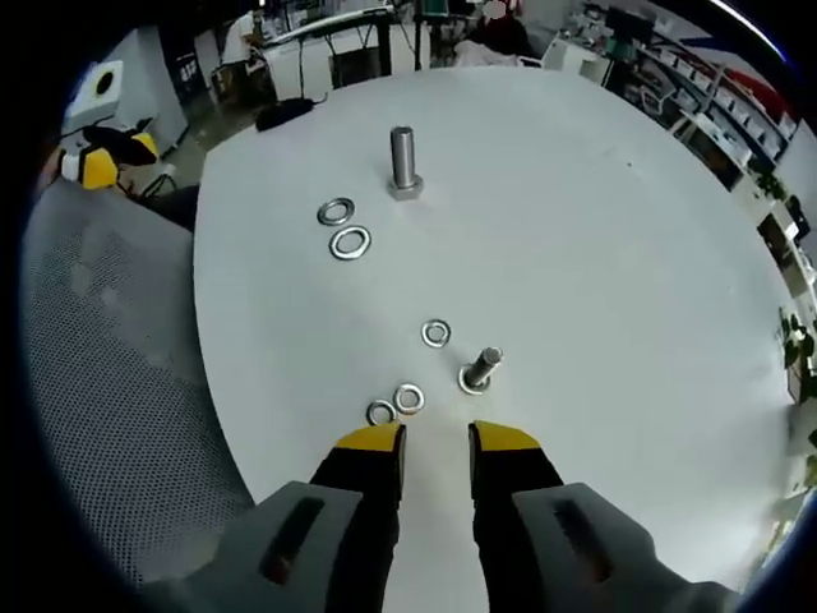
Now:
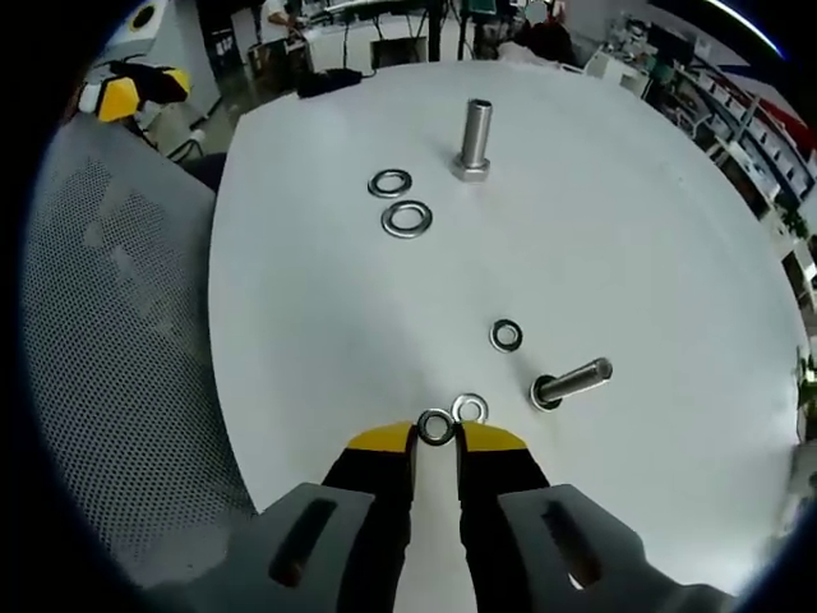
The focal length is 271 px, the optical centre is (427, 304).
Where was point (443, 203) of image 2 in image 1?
[382, 223]
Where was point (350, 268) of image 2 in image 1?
[306, 291]
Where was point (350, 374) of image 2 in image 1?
[312, 377]
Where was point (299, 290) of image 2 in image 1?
[268, 313]
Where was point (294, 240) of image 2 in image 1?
[260, 271]
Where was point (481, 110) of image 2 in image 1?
[403, 137]
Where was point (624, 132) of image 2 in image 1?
[570, 122]
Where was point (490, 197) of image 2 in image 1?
[423, 211]
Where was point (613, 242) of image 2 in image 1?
[545, 234]
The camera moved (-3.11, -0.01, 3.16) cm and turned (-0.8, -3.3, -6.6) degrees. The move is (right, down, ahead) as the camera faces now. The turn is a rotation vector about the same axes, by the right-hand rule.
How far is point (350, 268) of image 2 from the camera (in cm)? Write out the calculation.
Match in image 1: (306, 291)
Lens distortion: too large to triangulate
Estimated depth ≈ 17.1 cm
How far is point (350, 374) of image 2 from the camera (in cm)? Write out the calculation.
Match in image 1: (312, 377)
Lens distortion: too large to triangulate
Estimated depth ≈ 14.2 cm
